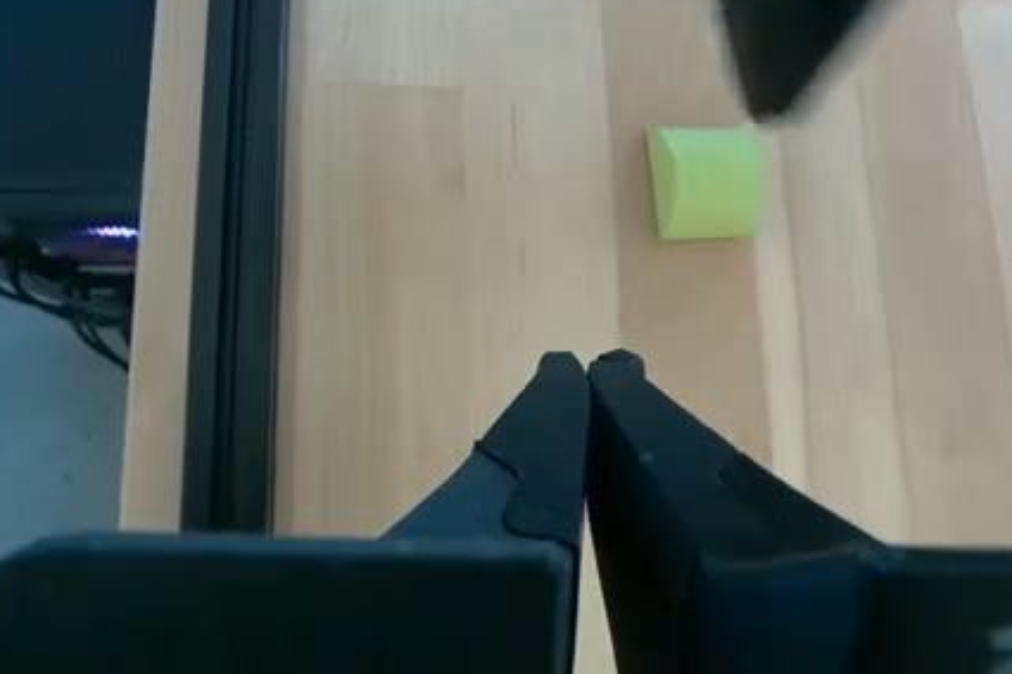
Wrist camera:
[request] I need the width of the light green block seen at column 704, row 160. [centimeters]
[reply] 3.6 cm
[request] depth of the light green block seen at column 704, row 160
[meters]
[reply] 0.239 m
